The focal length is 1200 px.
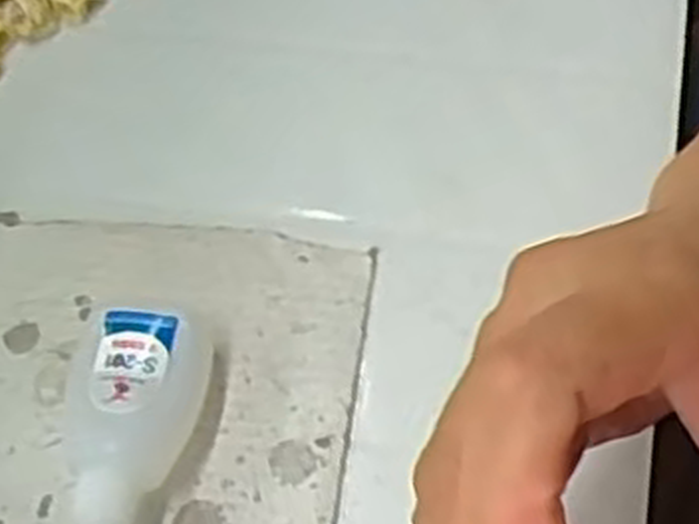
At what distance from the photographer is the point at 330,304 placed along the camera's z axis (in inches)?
13.41

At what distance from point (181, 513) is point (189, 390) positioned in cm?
3.3

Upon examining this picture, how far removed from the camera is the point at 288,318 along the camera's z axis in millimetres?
338

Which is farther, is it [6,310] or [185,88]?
[185,88]

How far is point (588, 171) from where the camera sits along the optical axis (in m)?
0.36

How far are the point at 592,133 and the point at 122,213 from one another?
0.480 ft

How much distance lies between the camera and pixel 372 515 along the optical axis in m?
0.31

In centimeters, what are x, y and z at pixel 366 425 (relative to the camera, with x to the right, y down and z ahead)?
(0.5, 4.4, 32.1)

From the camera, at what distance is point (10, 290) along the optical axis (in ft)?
1.15

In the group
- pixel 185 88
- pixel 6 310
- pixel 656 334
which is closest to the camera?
pixel 656 334

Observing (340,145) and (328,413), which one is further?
(340,145)

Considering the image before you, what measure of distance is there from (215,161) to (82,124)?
1.94 inches

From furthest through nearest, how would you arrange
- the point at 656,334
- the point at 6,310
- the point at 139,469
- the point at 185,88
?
1. the point at 185,88
2. the point at 6,310
3. the point at 139,469
4. the point at 656,334

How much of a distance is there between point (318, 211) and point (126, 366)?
3.23 inches

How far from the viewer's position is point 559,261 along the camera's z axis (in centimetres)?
22.6

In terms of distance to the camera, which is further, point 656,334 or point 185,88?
point 185,88

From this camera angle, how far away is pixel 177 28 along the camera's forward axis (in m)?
0.40

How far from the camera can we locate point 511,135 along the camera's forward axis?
375mm

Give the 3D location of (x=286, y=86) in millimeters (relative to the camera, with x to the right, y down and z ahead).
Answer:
(-20, -57, 389)

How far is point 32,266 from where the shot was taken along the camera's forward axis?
356mm

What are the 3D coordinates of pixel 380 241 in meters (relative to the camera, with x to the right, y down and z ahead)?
(0.009, -0.006, 0.353)

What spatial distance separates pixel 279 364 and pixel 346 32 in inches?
4.96

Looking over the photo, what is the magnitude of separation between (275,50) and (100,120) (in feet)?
0.20
